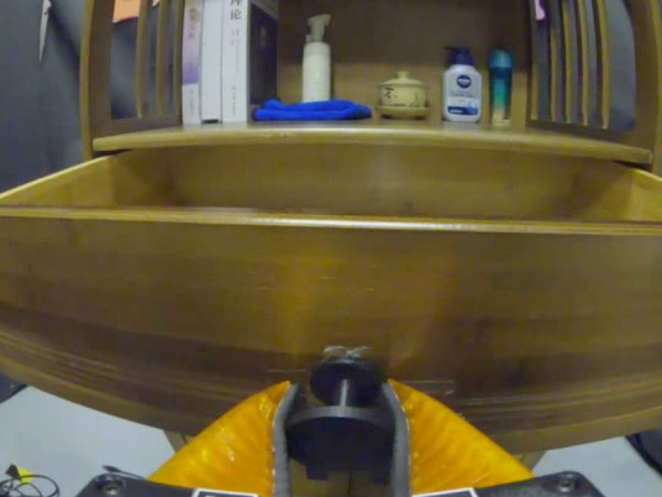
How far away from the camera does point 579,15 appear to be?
0.34m

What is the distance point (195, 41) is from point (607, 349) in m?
0.58

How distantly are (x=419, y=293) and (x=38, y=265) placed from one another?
17.9 centimetres

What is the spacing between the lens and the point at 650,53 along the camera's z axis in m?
0.23

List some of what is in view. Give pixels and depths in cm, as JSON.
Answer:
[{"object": "drawer", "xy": [369, 303], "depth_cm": 14.5}, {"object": "countertop", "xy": [373, 134], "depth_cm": 30.1}]

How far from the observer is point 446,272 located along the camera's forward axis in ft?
0.45

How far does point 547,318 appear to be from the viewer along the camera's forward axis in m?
0.14

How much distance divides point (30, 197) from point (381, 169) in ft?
1.07

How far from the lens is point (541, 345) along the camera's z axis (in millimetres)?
144

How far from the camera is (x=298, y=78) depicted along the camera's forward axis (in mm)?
616

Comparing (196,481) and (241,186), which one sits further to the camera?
(241,186)

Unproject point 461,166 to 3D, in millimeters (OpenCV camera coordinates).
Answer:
(134, -96, 387)

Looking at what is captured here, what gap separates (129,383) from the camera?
0.18m

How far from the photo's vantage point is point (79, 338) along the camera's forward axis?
17.3 cm

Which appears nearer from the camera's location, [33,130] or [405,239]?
[405,239]

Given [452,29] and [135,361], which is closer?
[135,361]

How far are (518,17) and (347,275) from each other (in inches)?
26.57

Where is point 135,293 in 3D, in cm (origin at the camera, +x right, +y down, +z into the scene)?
(-8.4, 2.3, 15.6)
